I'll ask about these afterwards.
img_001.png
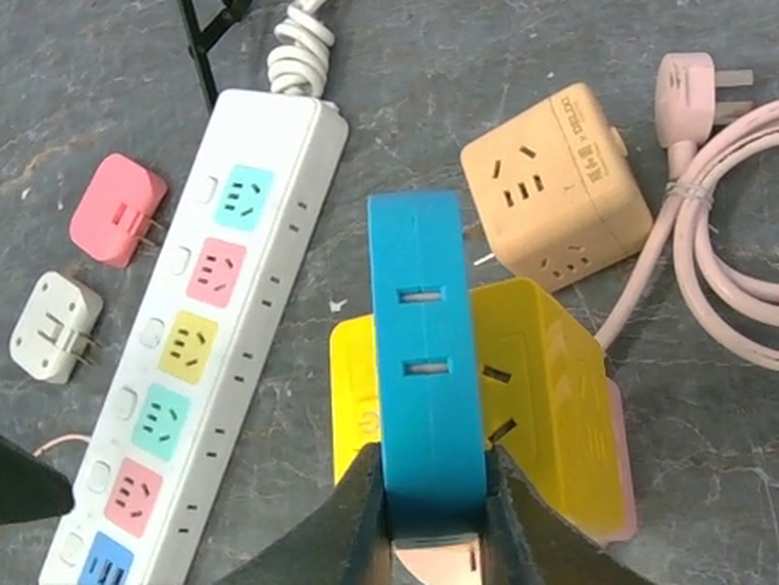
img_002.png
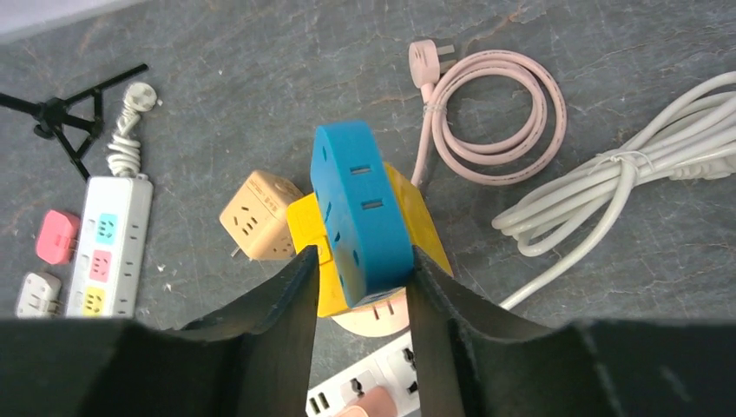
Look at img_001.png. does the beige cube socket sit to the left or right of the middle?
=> Right.
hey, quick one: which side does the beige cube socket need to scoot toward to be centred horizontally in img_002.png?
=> Right.
